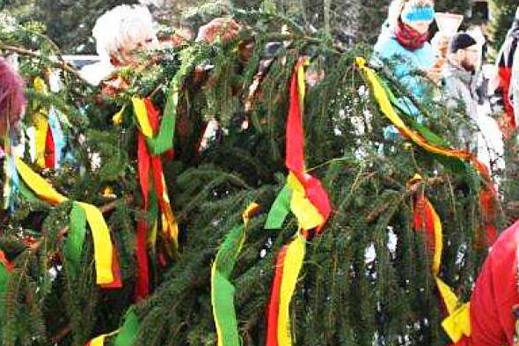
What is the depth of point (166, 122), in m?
2.803
